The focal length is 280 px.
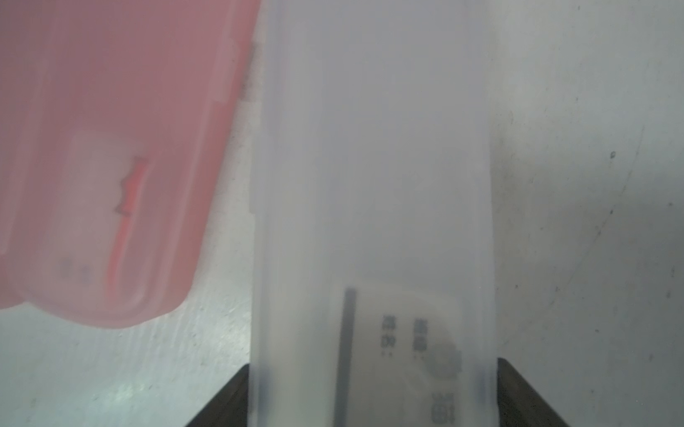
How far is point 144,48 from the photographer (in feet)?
0.403

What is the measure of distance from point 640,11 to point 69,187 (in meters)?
0.254

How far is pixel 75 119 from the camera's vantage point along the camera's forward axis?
124 millimetres

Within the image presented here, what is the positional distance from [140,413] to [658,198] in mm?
231

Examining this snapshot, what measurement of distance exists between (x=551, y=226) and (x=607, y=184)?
0.028 m

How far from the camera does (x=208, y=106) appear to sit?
0.119 metres

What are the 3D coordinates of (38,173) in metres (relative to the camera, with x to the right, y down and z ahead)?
(-0.132, -0.016, 0.124)

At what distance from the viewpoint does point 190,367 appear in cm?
12.1

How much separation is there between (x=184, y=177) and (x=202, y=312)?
54 mm

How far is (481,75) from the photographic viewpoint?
118mm

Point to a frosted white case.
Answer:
(372, 146)

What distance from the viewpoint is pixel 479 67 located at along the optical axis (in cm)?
11.9

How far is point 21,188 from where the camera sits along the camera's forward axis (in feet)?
0.409

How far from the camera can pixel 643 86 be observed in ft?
0.369

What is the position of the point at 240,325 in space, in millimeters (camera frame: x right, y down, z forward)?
(-43, 44, 120)
